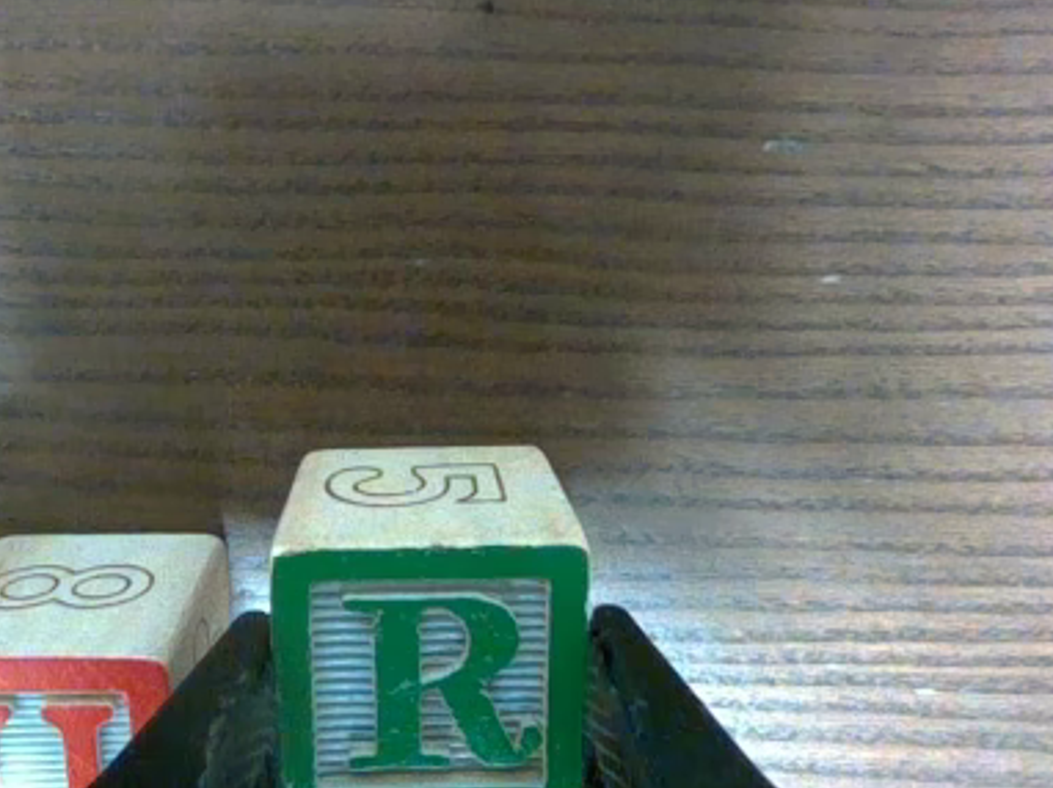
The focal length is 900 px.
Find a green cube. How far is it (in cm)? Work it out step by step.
Position in the image: (434, 549)
Edge pixels: (273, 629), (585, 623)
Size in pixels = sqrt((585 - 273)^2 + (629 - 623)^2) = 312 px
Real size: about 2.8 cm
Distance from the camera = focal length * real size / size in pixels = 900 * 2.8 / 312 = 8.1 cm
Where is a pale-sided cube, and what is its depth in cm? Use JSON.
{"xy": [34, 662], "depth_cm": 8.6}
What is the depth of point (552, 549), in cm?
8.0
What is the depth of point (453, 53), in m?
0.103
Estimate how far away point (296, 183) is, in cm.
10.6
